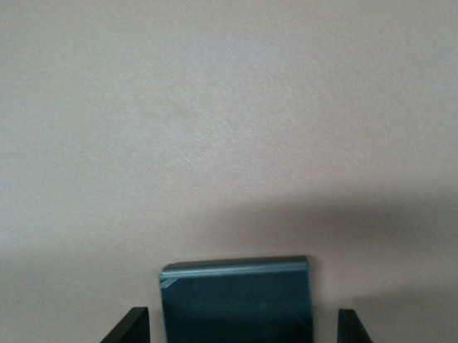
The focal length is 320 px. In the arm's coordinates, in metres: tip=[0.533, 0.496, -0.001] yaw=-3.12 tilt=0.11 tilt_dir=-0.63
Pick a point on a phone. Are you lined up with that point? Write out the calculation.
Phone: pixel (239, 327)
Going straight down, the gripper lands at: (246, 316)
Error right in the picture ≈ -0.002 m
Error up in the picture ≈ -0.001 m
Picture right, in the arm's axes = (cos(yaw), sin(yaw)) = (cos(-3.12), sin(-3.12)) = (-1.000, -0.022)
Picture up, in the arm's axes = (-sin(yaw), cos(yaw)) = (0.022, -1.000)
Move = error right · picture right + error up · picture up = -0.002 · (-1.000, -0.022) + (-0.001) · (0.022, -1.000) = (0.002, 0.001) m
Goal = tip + move = (0.533, 0.496) + (0.002, 0.001) = (0.535, 0.497) m
Length of the move = √(0.002² + 0.001²) = 0.002 m
Lined up (within 0.02 m)? 0.002 < 0.02, so yes
